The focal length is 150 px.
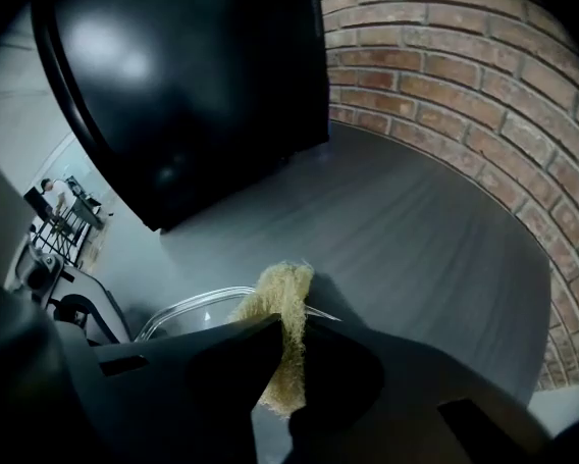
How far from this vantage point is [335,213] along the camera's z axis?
0.201 meters

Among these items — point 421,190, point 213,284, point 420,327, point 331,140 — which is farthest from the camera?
point 331,140

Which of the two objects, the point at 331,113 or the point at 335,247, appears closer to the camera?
the point at 335,247

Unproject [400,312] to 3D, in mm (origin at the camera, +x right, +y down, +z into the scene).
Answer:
(103, 74, 115)

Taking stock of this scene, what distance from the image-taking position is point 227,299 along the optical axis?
14.7 cm

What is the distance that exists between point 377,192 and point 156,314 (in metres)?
0.342

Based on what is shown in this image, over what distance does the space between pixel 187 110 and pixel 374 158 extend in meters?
0.337

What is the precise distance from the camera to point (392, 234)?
168 millimetres

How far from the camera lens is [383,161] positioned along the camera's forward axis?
0.893 feet

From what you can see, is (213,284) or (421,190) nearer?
(213,284)

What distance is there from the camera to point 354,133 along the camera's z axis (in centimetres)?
38.3

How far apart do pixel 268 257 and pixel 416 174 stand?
306mm

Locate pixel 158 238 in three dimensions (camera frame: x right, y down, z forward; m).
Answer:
(-0.234, 0.009, 0.227)

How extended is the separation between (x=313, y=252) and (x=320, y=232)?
0.030 metres

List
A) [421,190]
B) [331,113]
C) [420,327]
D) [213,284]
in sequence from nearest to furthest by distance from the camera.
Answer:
[420,327], [213,284], [421,190], [331,113]

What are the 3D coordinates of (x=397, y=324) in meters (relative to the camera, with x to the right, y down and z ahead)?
(0.097, 0.083, 0.109)

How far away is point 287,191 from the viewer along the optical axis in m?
0.246

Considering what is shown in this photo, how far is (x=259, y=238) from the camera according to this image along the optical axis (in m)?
0.194

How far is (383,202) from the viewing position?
0.664ft

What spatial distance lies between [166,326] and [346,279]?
0.207 m

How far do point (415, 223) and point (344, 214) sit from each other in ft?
0.325

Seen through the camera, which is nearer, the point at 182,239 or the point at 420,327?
the point at 420,327

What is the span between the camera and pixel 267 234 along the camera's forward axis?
197 mm
